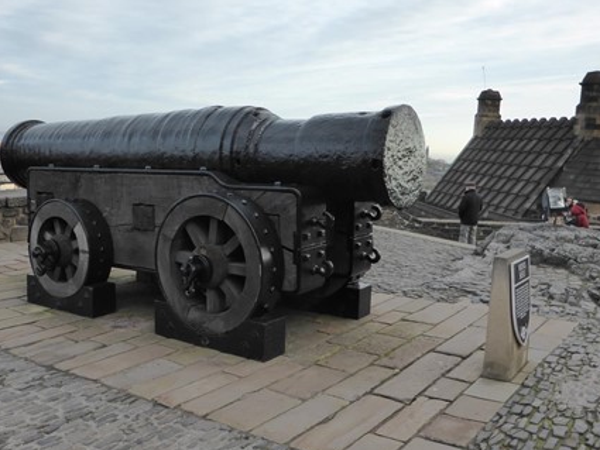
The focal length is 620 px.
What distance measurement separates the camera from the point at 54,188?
506 centimetres

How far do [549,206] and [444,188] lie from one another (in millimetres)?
6585

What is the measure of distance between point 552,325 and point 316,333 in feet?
6.08

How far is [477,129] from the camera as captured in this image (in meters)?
25.2

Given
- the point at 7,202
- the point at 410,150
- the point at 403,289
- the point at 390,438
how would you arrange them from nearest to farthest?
the point at 390,438, the point at 410,150, the point at 403,289, the point at 7,202

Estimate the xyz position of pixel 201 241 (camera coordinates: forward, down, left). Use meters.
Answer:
(4.02, 0.11, 0.64)

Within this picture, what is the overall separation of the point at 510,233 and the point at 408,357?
5601 millimetres

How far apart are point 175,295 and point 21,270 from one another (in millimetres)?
3233

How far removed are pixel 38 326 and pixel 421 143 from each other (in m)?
2.99

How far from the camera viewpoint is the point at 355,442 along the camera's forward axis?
2803 millimetres

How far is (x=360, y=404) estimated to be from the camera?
3240 millimetres

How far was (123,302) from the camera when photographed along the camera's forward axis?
522cm

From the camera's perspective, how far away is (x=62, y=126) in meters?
5.26

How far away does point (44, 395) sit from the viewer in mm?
3209

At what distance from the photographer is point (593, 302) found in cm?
571

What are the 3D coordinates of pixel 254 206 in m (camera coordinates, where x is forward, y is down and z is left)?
(3.84, -0.11, 0.28)

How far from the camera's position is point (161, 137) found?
177 inches

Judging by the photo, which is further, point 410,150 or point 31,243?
point 31,243

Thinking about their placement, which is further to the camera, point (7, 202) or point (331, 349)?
point (7, 202)

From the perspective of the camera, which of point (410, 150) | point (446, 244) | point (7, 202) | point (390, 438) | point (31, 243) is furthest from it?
point (446, 244)

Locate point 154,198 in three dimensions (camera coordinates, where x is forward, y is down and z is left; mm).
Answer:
(4409, -191, 1036)

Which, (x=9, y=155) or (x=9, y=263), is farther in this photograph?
(x=9, y=263)

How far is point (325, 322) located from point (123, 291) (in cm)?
201
